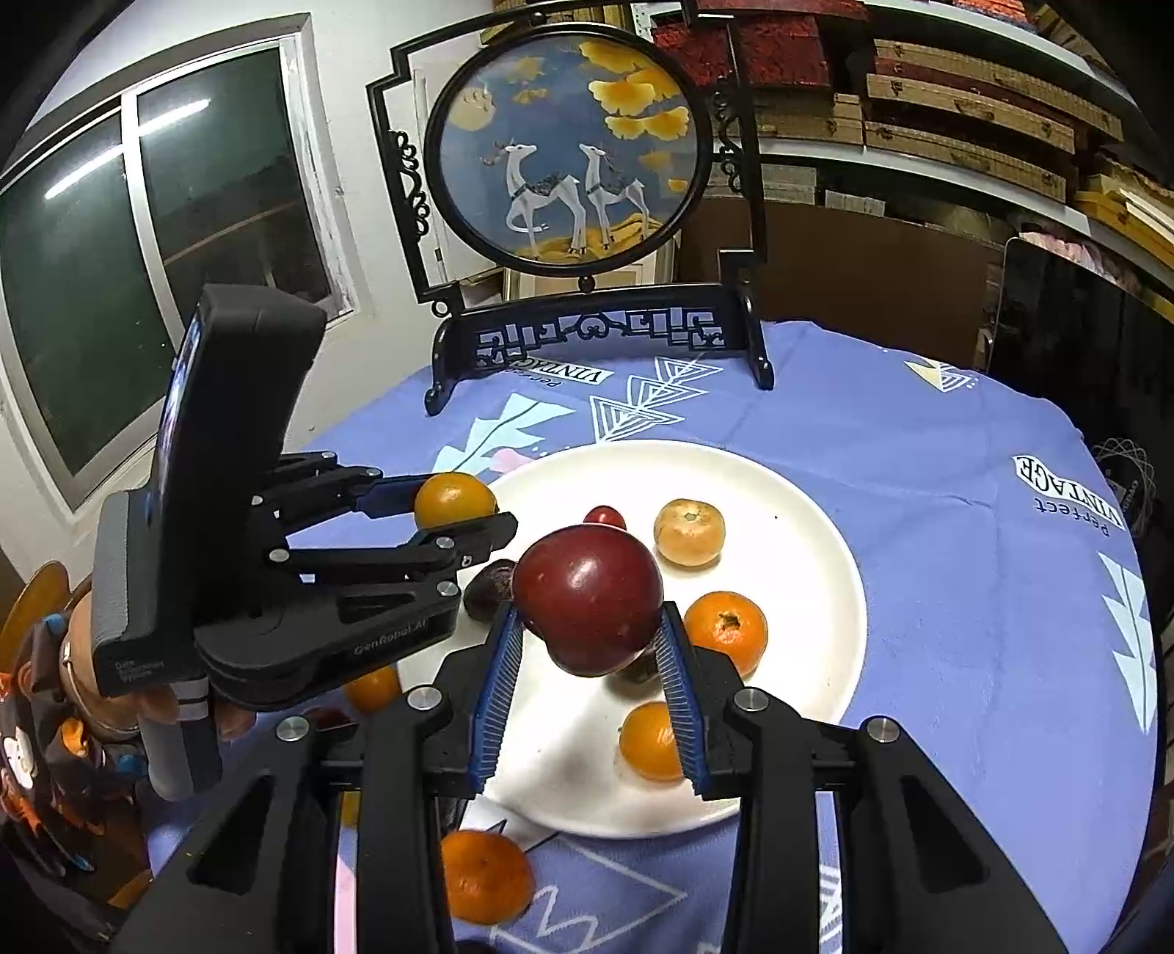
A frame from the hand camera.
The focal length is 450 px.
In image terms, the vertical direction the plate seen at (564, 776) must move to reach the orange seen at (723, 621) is up.
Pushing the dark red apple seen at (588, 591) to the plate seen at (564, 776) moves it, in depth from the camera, farther
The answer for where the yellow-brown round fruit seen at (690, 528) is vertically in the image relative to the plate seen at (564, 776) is up.
